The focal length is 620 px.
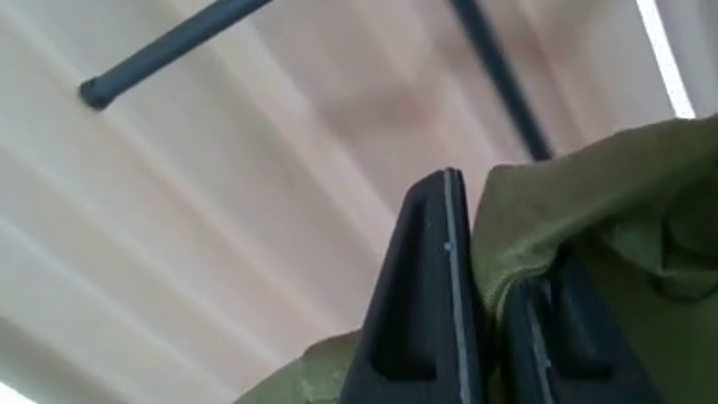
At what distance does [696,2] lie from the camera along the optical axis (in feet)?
1.898

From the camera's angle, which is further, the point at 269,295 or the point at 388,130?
the point at 269,295

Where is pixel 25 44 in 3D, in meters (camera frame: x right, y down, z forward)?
(-0.400, -0.190, 0.784)

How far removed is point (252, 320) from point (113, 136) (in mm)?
406

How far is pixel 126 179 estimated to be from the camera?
92.0 centimetres

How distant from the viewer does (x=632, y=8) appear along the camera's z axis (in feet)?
1.969

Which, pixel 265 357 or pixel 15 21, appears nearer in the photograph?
pixel 15 21

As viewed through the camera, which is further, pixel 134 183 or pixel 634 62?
pixel 134 183

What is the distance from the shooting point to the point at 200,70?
30.90 inches

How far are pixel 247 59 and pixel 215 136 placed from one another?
0.468ft

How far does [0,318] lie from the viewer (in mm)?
1039

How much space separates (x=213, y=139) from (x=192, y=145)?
0.030 metres

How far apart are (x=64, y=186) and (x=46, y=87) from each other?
16.6 cm

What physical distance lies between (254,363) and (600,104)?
80.5 cm

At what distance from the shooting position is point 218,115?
2.703 feet

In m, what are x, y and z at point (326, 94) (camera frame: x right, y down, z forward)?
(-0.039, -0.130, 0.749)

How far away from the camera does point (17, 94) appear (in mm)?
836

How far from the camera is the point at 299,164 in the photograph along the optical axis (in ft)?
2.850

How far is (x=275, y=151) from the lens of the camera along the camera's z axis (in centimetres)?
84.8

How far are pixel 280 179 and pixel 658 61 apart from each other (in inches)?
20.22

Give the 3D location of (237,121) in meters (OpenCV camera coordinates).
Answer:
(-0.158, -0.106, 0.825)
